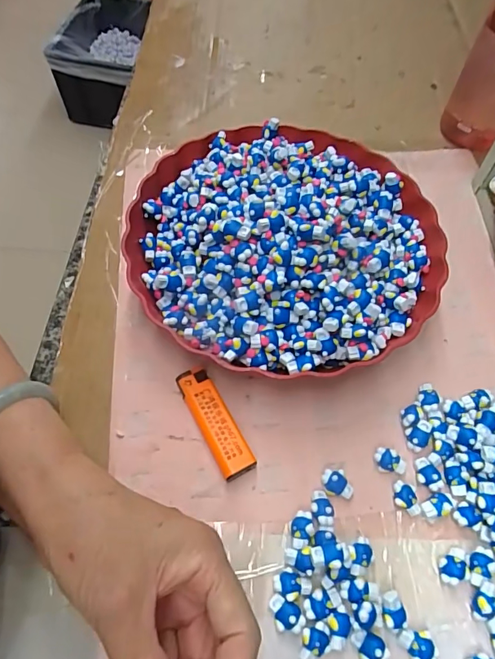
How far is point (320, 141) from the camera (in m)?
0.321
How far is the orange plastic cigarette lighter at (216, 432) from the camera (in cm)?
31.0
